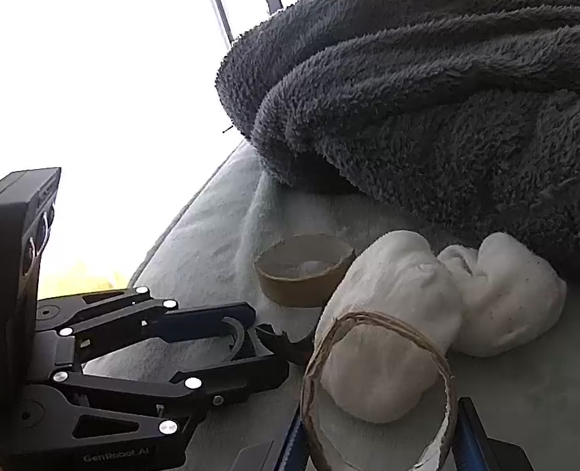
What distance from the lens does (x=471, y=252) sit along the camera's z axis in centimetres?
18.8

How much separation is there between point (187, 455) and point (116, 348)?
71mm

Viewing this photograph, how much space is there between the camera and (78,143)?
130.3cm

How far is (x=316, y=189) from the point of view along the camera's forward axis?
12.81 inches

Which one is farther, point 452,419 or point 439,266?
point 439,266

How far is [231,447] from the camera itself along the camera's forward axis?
166 millimetres

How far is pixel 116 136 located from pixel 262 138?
138.7cm

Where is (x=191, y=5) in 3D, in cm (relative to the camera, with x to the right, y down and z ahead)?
(-57.6, -121.8, 194.3)

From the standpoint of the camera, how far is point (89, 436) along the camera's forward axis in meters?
0.134

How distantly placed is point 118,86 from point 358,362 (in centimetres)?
165.2

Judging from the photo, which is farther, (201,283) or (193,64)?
(193,64)

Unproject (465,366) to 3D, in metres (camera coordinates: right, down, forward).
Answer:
(0.077, 0.057, 0.167)

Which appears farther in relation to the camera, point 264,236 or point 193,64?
point 193,64

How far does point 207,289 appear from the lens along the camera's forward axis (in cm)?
26.8

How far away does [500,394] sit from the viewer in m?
0.149

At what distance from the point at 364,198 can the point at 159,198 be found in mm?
1499

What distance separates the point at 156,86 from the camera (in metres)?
1.709

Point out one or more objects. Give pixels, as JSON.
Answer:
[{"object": "thin cardboard ring", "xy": [377, 420]}]
